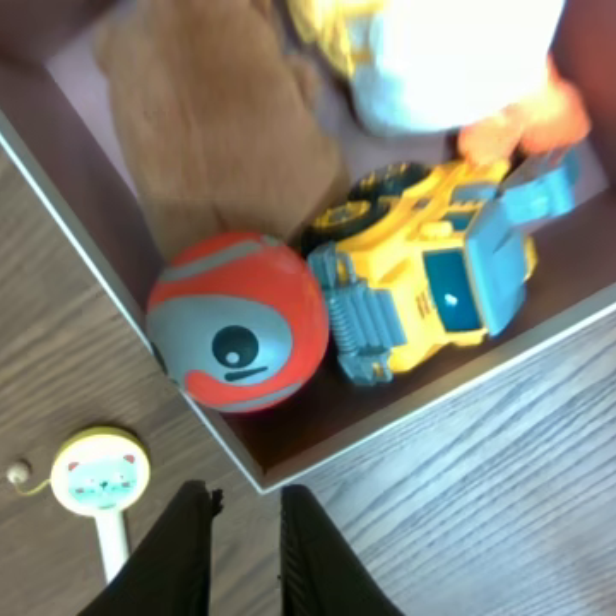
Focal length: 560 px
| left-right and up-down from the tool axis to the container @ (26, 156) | left: 7.1 centimetres and up: 3.8 centimetres |
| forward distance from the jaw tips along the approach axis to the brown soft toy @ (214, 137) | 11.2 centimetres |
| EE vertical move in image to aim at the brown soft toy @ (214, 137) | up |
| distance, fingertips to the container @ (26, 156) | 13.7 centimetres |
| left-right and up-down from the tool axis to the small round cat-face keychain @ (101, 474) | left: 7.6 centimetres and down: 13.2 centimetres |
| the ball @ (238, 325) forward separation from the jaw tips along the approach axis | 6.9 centimetres |
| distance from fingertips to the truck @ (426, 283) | 11.4 centimetres |
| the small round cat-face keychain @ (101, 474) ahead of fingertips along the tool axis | 15.1 centimetres |
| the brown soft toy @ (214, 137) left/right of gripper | left |
